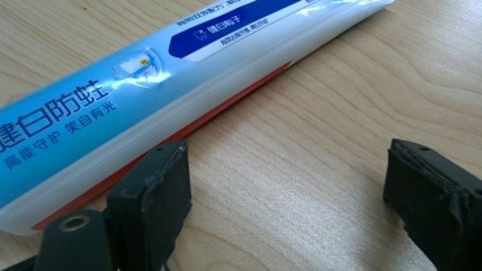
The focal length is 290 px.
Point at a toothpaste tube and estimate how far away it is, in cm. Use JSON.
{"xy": [70, 136], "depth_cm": 8.2}
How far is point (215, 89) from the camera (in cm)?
10.5
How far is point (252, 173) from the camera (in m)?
0.111
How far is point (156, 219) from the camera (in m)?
0.064
